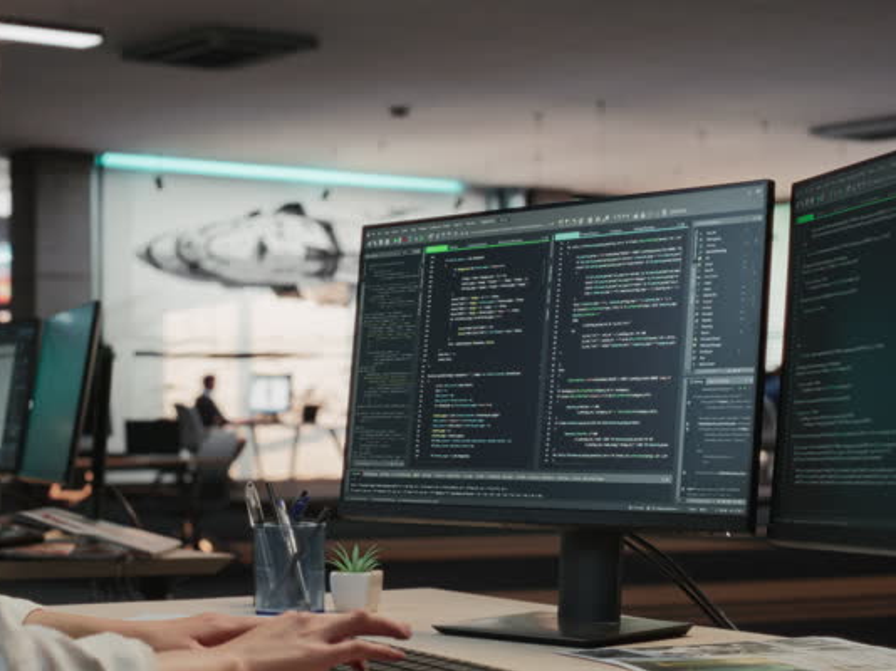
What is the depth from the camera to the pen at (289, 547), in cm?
185.8
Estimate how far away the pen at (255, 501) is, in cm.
189.6
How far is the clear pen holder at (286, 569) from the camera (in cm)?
188.3
